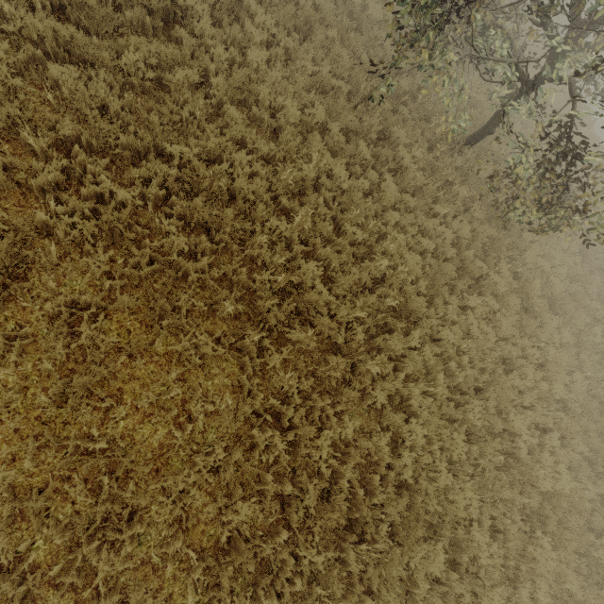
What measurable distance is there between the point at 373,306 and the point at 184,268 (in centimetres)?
364

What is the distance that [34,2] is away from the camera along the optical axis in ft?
16.5

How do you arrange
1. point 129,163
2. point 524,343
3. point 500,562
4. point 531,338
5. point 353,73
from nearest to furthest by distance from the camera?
point 129,163, point 500,562, point 353,73, point 524,343, point 531,338

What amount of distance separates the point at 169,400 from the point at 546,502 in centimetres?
821

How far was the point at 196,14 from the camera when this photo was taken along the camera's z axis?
638cm

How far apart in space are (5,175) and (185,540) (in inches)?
222

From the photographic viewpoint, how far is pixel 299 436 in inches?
195

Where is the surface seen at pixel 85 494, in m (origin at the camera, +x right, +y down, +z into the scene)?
(-2.52, 2.24, 3.51)

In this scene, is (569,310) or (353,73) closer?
(353,73)

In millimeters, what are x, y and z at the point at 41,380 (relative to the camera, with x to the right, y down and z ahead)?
(-3296, 995, 3814)

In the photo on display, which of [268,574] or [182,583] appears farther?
[268,574]

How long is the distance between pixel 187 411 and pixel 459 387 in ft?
19.5

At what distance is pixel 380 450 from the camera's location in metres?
5.47

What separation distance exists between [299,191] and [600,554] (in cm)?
1078

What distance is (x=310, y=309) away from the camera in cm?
569

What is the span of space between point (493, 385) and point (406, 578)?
4.40 metres

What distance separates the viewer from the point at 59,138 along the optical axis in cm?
467

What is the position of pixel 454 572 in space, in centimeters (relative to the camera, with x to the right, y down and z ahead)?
(288, 511, 570)

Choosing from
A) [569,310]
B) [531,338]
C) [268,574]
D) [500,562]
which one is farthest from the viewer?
[569,310]

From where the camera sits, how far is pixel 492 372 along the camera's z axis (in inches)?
316

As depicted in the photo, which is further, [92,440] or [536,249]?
[536,249]

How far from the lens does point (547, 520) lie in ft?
21.7

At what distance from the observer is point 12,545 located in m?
3.30
